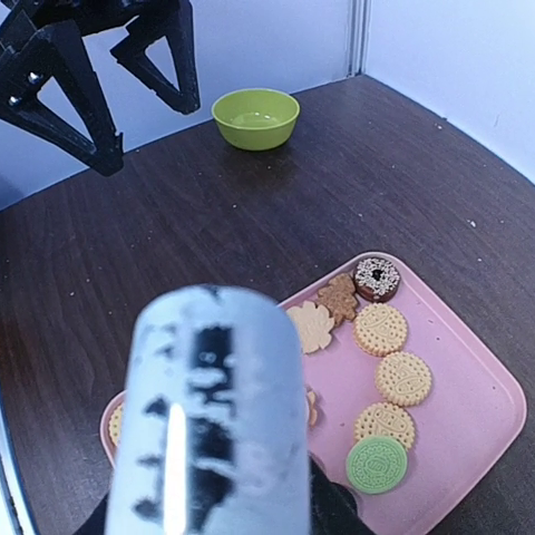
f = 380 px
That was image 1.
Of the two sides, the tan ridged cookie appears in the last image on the right.
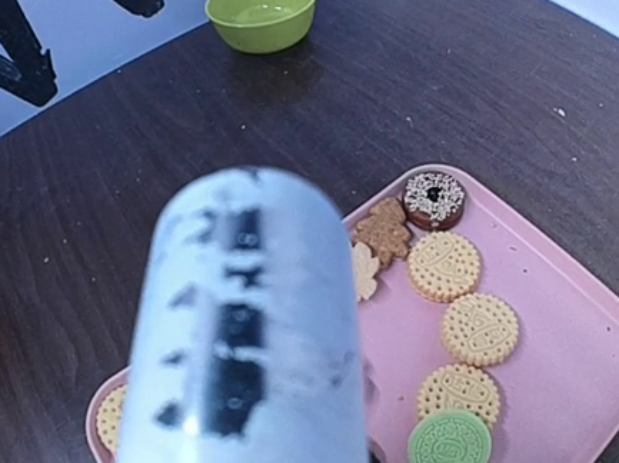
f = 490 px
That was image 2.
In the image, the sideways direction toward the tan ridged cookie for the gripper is right.
